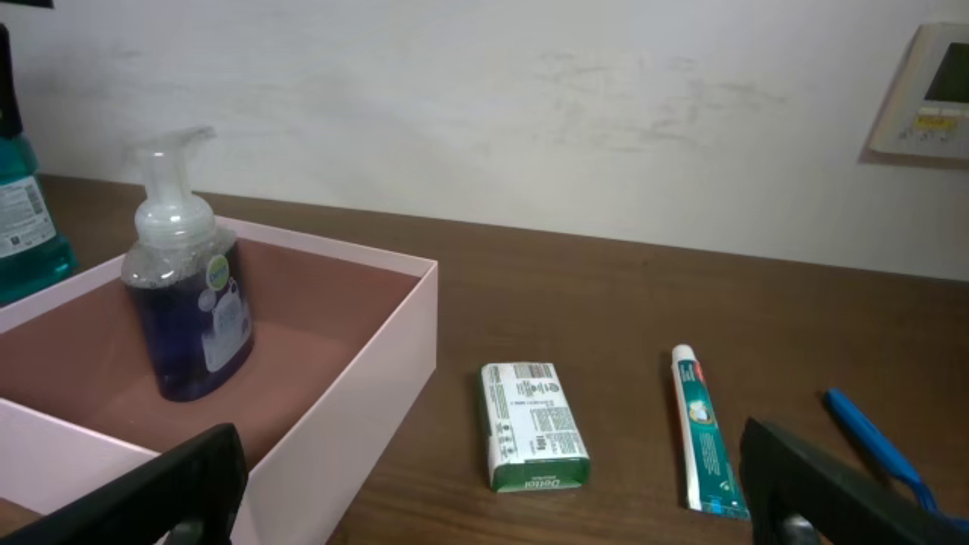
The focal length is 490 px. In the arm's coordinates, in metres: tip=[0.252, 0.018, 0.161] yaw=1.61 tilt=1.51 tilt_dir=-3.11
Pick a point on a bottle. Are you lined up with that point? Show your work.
Bottle: pixel (179, 267)
Going straight down, the gripper lands: below the image
Error right in the image ≈ -0.178 m
Error up in the image ≈ 0.193 m
Image right, in the arm's axes = (cos(yaw), sin(yaw)) = (cos(1.61), sin(1.61)) = (-0.039, 0.999)
Image up, in the arm's axes = (-sin(yaw), cos(yaw)) = (-0.999, -0.039)
Move = error right · image right + error up · image up = -0.178 · (-0.039, 0.999) + 0.193 · (-0.999, -0.039) = (-0.186, -0.185) m
New position = tip + move = (0.252, 0.018) + (-0.186, -0.185) = (0.066, -0.167) m
Length of the move = √((-0.186)² + (-0.185)²) = 0.262 m
Lined up (within 0.02 m)? 0.262 ≥ 0.02, so no
